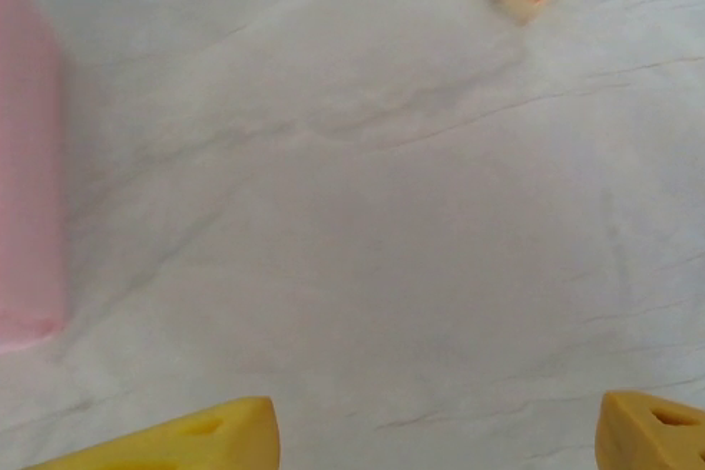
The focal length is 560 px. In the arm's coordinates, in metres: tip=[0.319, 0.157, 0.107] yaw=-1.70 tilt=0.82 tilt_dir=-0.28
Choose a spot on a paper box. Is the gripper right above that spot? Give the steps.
Paper box: at (12, 155)
Where the gripper would land: (387, 423)
Offset right in the picture ~ -0.110 m
Offset up in the picture ~ 0.070 m
Picture right, in the arm's axes = (cos(yaw), sin(yaw)) = (cos(-1.70), sin(-1.70)) = (-0.129, -0.992)
Picture up, in the arm's axes = (-sin(yaw), cos(yaw)) = (0.992, -0.129)
Move = offset right * picture right + offset up * picture up = -0.110 * (-0.129, -0.992) + 0.070 * (0.992, -0.129) = (0.084, 0.100) m
Goal = tip + move = (0.319, 0.157) + (0.084, 0.100) = (0.403, 0.257) m
Length of the move = sqrt(0.084**2 + 0.100**2) = 0.131 m
Lined up (within 0.02 m)? 0.131 >= 0.02, so no
